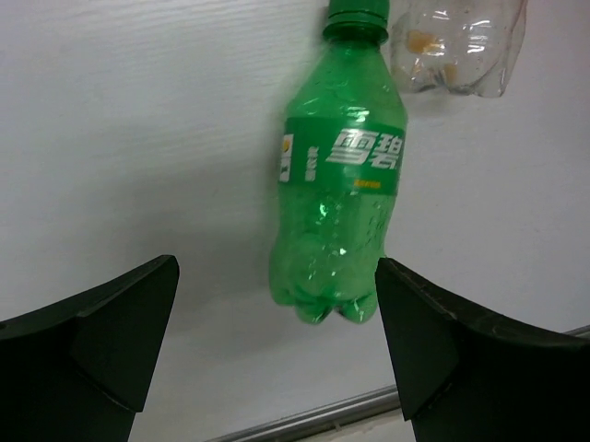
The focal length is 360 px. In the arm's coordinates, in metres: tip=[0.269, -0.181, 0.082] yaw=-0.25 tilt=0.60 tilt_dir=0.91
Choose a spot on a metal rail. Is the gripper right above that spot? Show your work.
Metal rail: at (328, 418)
Spot straight below the gripper: (248, 212)
Error right in the picture ≈ 0.060 m
Error up in the picture ≈ -0.185 m
Picture right, in the arm's axes = (cos(yaw), sin(yaw)) = (cos(-0.25), sin(-0.25)) = (0.969, -0.247)
Picture up, in the arm's axes = (-sin(yaw), cos(yaw)) = (0.247, 0.969)
Move = error right * picture right + error up * picture up = 0.060 * (0.969, -0.247) + (-0.185) * (0.247, 0.969) = (0.012, -0.194) m
New position = tip + move = (0.269, -0.181) + (0.012, -0.194) = (0.281, -0.375) m
Distance to move = sqrt(0.012^2 + (-0.194)^2) = 0.194 m
Lined up (within 0.02 m)? 0.194 >= 0.02, so no
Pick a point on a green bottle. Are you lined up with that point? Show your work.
Green bottle: at (347, 119)
Spot straight below the gripper: (248, 212)
Error right in the picture ≈ 0.036 m
Error up in the picture ≈ 0.057 m
Picture right, in the arm's axes = (cos(yaw), sin(yaw)) = (cos(-0.25), sin(-0.25)) = (0.969, -0.247)
Picture up, in the arm's axes = (-sin(yaw), cos(yaw)) = (0.247, 0.969)
Move = error right * picture right + error up * picture up = 0.036 * (0.969, -0.247) + 0.057 * (0.247, 0.969) = (0.049, 0.046) m
New position = tip + move = (0.269, -0.181) + (0.049, 0.046) = (0.318, -0.135) m
Distance to move = sqrt(0.049^2 + 0.046^2) = 0.067 m
Lined up (within 0.02 m)? 0.067 >= 0.02, so no
